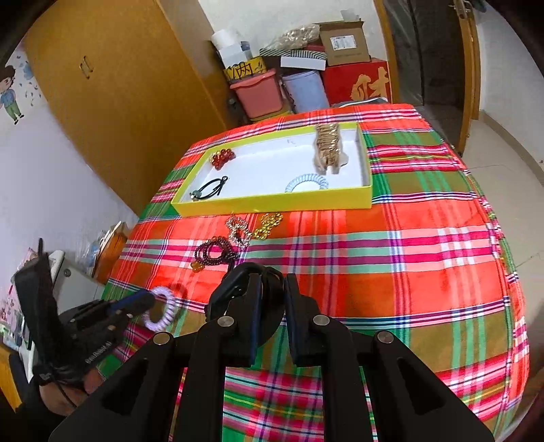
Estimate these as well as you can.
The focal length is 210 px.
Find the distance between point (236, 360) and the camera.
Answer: Point (236, 360) sits about 64 millimetres away.
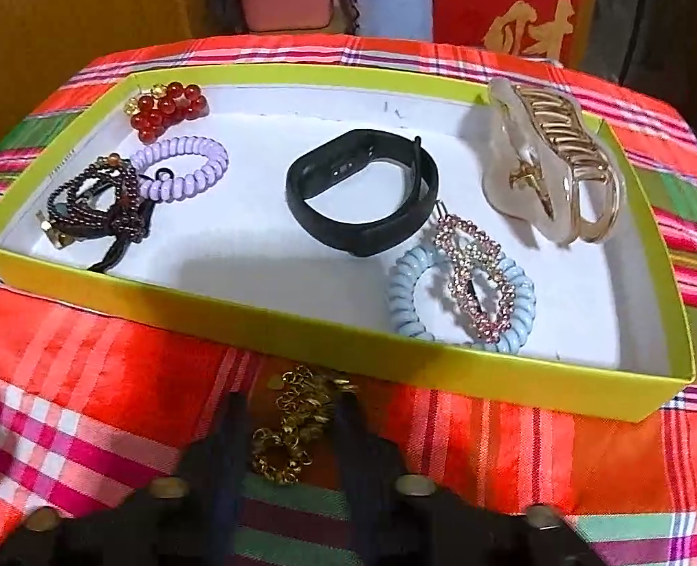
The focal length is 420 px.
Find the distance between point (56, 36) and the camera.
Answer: Point (56, 36) sits about 501 millimetres away.
